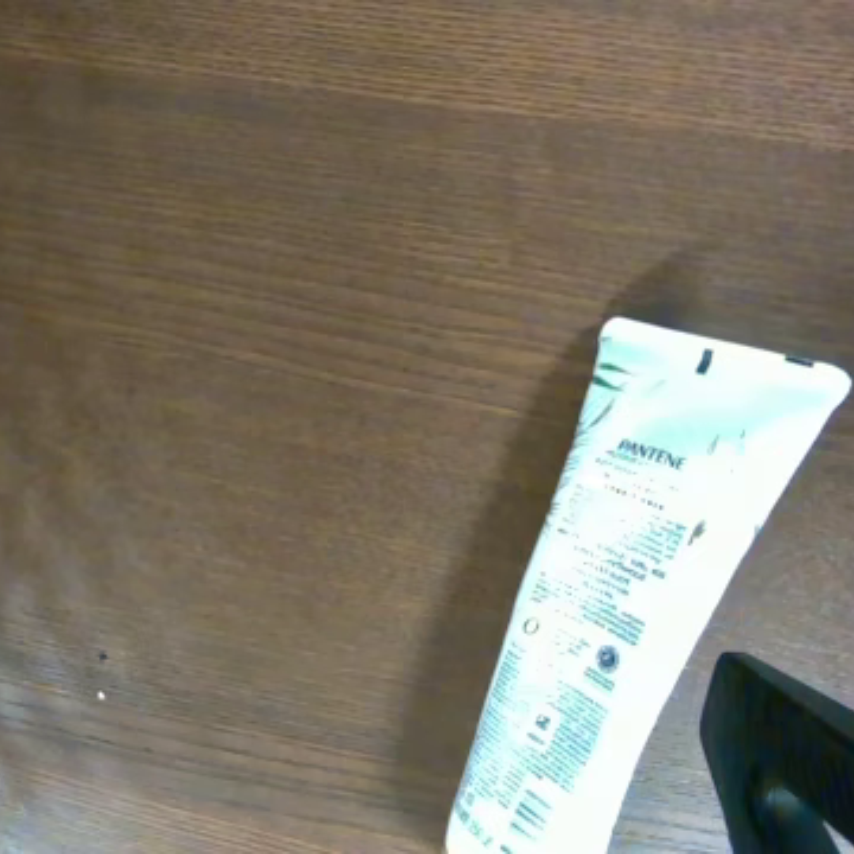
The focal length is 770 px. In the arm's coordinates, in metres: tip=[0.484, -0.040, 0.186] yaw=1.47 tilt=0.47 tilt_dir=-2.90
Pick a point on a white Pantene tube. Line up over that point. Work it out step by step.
White Pantene tube: at (703, 413)
Going straight down, the gripper lands at: (414, 510)
Error right in the image ≈ 0.089 m
Error up in the image ≈ 0.037 m
Image right, in the arm's axes = (cos(yaw), sin(yaw)) = (cos(1.47), sin(1.47)) = (0.101, 0.995)
Image up, in the arm's axes = (-sin(yaw), cos(yaw)) = (-0.995, 0.101)
Move = error right × image right + error up × image up = 0.089 × (0.101, 0.995) + 0.037 × (-0.995, 0.101) = (-0.028, 0.092) m
Target = tip + move = (0.484, -0.040) + (-0.028, 0.092) = (0.456, 0.052) m
Distance to move = √((-0.028)² + 0.092²) = 0.096 m
Already lined up (within 0.02 m)? 0.096 ≥ 0.02, so no
